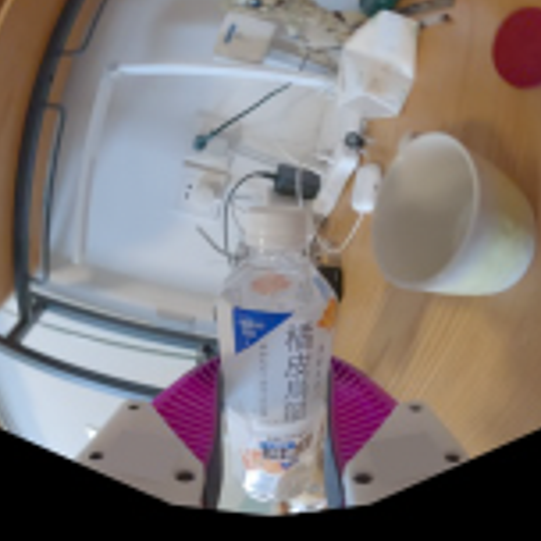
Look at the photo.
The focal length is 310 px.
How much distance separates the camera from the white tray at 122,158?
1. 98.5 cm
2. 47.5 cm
2. 47.5 cm
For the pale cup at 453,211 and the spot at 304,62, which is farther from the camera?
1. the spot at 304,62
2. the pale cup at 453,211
1. the spot at 304,62
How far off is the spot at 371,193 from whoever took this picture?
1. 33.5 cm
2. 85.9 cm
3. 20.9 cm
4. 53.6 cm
1. 33.5 cm
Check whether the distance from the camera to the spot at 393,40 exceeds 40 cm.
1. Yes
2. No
2. No
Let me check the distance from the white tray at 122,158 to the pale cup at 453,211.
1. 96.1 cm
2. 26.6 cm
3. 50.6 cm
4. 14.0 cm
3. 50.6 cm
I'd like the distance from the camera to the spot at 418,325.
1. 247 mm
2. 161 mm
1. 247 mm
